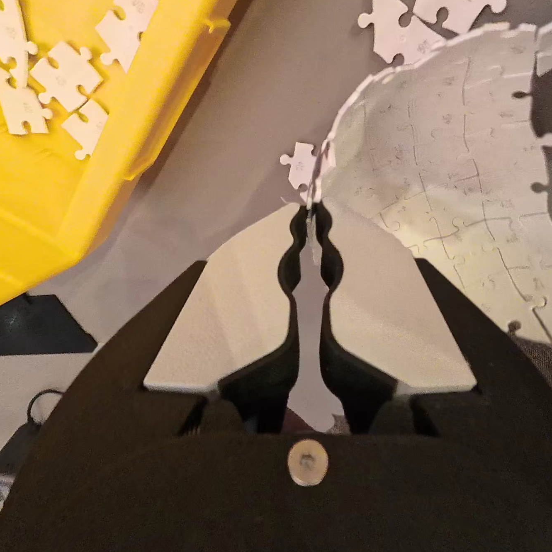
How far is pixel (117, 305) from where the picture was taken?
Options: 15.7 cm | 30.0 cm | 8.2 cm | 57.5 cm
30.0 cm
Would you say pixel (522, 158) or pixel (173, 493) is farther from the camera?
Options: pixel (173, 493) | pixel (522, 158)
pixel (522, 158)
How far back is pixel (101, 339) relative to pixel (216, 402), as seen by the camera?
Options: 27.8 cm | 18.6 cm | 12.4 cm | 41.6 cm
27.8 cm
